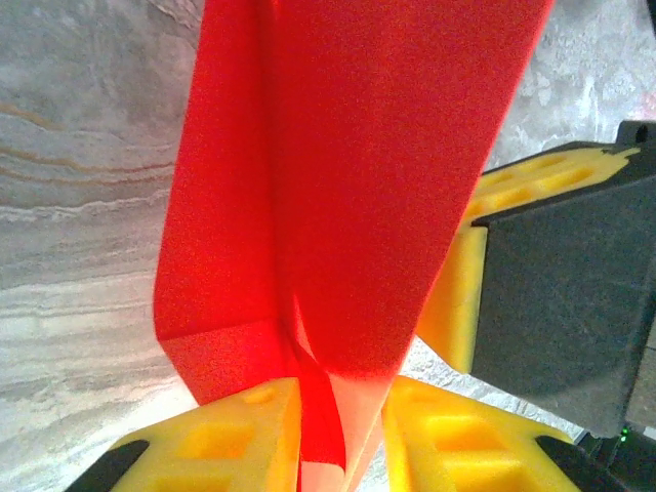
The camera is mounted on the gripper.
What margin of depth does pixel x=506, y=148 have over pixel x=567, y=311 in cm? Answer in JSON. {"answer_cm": 9.6}
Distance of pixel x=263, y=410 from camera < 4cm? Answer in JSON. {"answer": false}
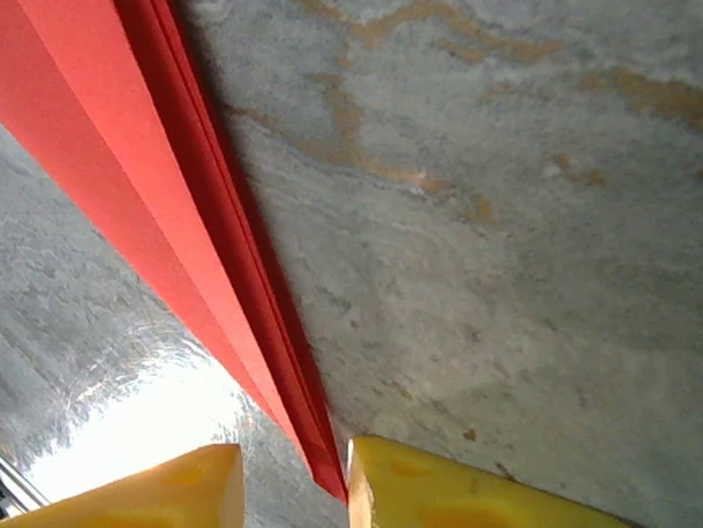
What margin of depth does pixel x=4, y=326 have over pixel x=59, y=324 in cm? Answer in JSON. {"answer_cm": 3.5}
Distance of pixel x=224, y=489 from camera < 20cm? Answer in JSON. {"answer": true}
